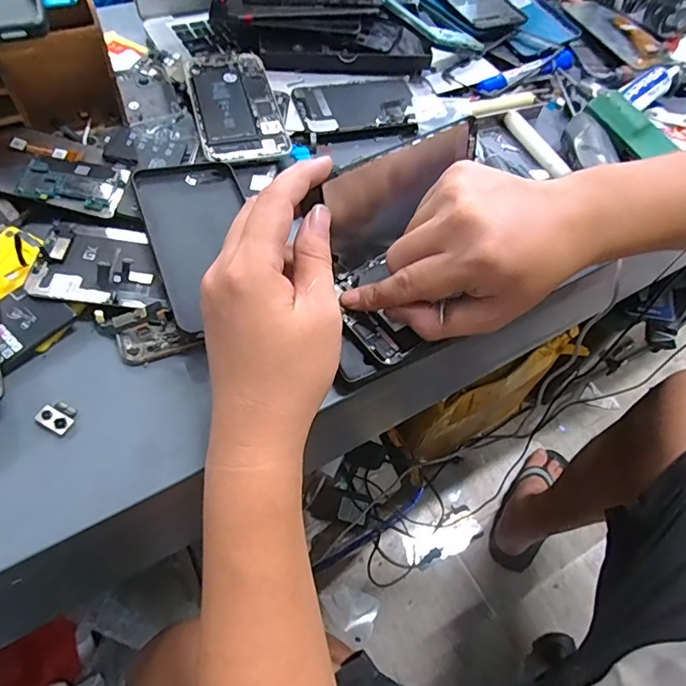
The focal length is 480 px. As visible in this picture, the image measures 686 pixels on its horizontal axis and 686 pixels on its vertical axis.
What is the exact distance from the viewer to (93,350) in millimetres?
314

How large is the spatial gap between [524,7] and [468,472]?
2.673 ft

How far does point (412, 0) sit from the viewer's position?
0.568m

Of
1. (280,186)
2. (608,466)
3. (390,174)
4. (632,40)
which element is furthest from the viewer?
(608,466)

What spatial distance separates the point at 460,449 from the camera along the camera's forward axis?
41.44 inches

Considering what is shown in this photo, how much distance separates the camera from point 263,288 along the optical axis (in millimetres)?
238

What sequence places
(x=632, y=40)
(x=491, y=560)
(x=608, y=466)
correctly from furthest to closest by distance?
(x=491, y=560)
(x=608, y=466)
(x=632, y=40)

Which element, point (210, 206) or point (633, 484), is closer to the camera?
point (210, 206)

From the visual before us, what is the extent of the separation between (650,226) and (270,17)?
0.416m

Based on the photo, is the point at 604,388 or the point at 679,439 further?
the point at 604,388

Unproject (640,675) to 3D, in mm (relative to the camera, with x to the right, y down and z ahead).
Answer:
(211, 235, 341)

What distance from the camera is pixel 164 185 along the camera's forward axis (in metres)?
0.373

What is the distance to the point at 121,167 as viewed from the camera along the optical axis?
383mm

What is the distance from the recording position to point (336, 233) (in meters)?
0.374

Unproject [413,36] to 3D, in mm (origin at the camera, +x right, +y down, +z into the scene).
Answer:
(74, -322, 504)

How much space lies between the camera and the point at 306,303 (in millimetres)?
252

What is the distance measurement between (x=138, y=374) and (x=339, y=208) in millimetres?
179

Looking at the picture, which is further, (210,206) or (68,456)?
(210,206)

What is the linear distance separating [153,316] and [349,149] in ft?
0.827

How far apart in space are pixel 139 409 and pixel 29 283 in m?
0.114

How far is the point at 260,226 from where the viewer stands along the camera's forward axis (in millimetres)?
248

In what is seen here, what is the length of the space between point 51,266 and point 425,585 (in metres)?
0.850

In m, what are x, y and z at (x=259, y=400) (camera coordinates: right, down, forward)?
(-0.042, 0.029, 0.240)
